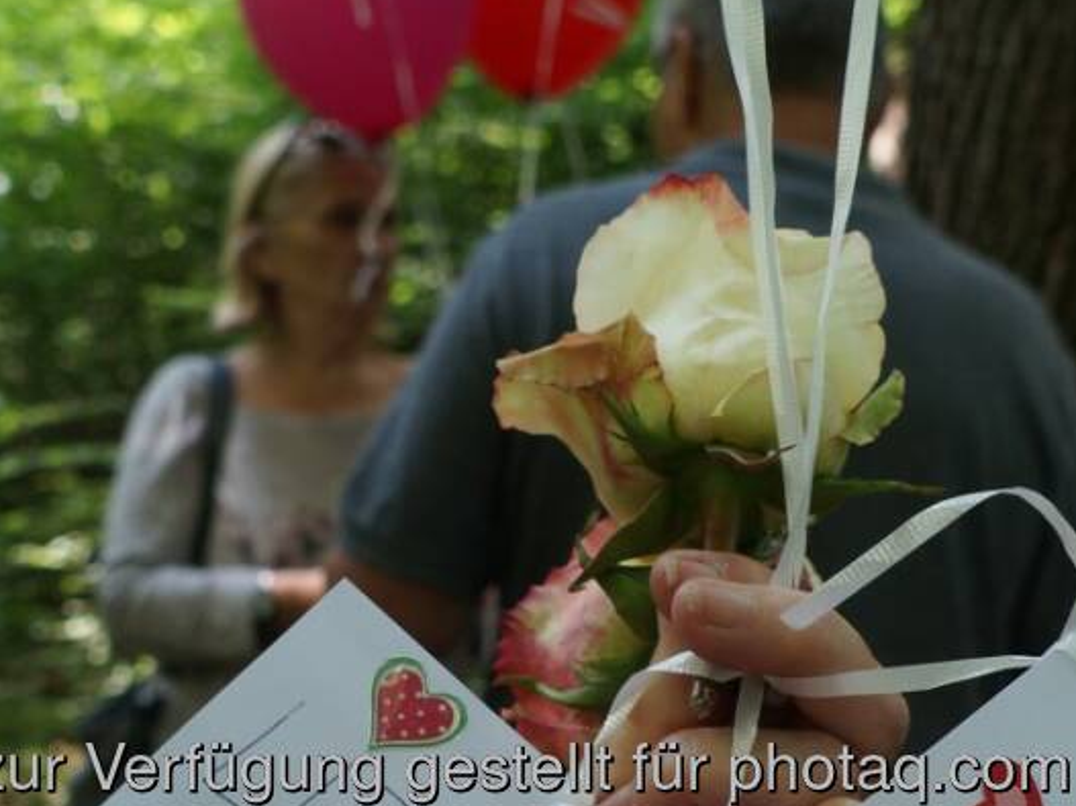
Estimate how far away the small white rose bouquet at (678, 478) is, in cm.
71.3
